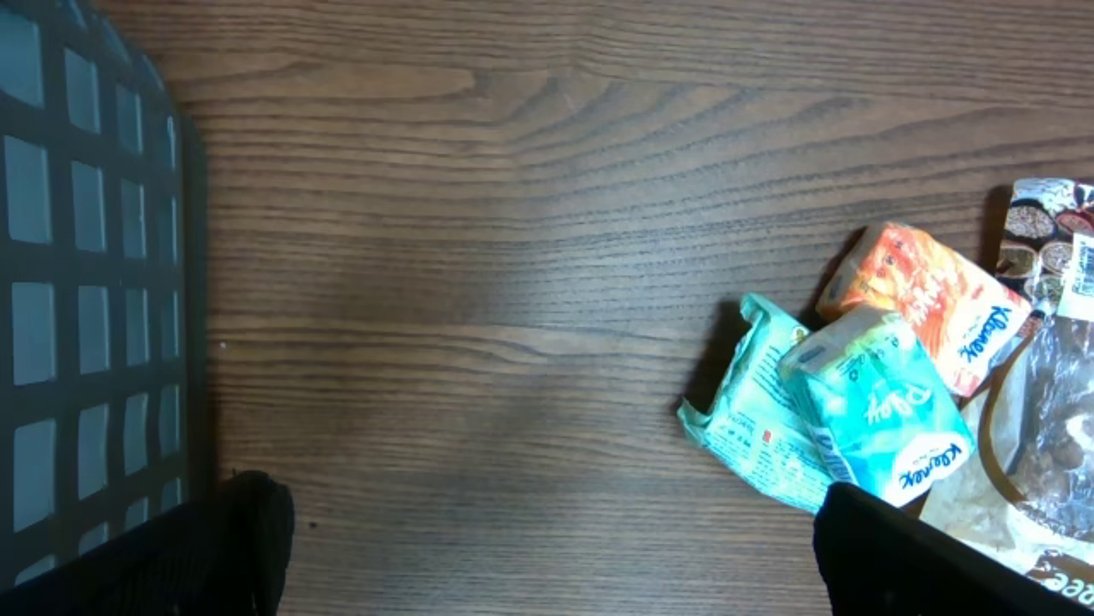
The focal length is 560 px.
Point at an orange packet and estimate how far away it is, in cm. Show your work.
Position in the image: (901, 274)
Opposite edges: (846, 257), (997, 350)
Size in pixels = √((997 − 846)² + (350 − 257)²) = 177 px
True size ≈ 7.9 cm
Distance from the camera = focal length × true size / size in pixels = 560 × 7.9 / 177 = 25.0 cm
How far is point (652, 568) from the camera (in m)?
0.27
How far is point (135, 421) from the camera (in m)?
0.18
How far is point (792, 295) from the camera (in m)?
0.27
